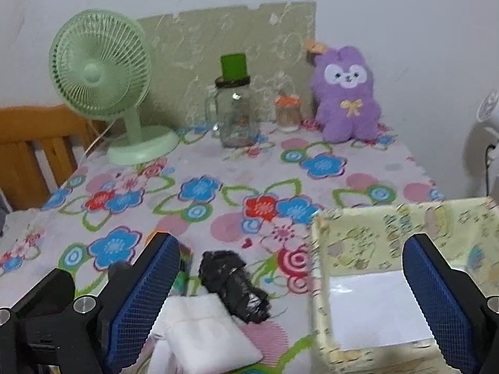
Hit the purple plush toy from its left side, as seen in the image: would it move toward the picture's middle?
no
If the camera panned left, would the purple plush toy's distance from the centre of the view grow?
yes
